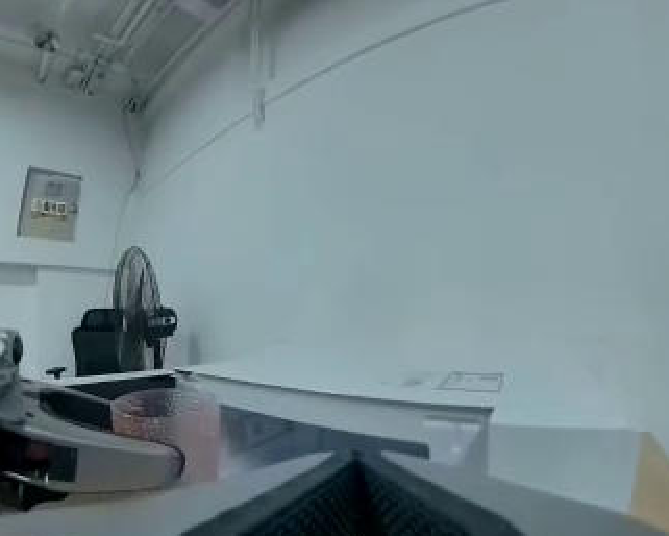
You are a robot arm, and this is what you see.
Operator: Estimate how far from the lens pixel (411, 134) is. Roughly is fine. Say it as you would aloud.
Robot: one hundred one centimetres
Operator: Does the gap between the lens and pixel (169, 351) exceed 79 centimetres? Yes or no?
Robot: yes
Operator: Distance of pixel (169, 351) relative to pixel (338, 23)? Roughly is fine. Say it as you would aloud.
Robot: two hundred three centimetres
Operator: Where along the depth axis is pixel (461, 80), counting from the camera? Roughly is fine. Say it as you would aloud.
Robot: ninety-two centimetres
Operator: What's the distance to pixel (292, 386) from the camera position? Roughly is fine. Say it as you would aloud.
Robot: twenty-five centimetres
